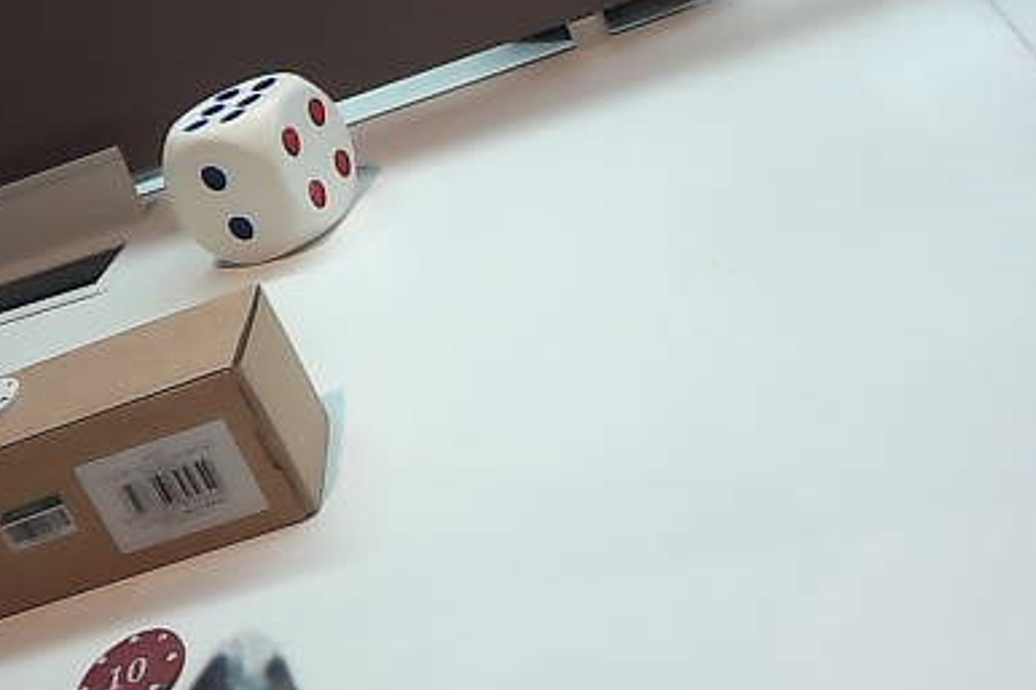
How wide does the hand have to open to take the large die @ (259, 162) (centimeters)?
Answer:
11 cm.
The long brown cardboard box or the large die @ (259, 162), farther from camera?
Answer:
The large die.
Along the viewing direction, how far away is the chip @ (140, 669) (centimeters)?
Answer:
40 cm.
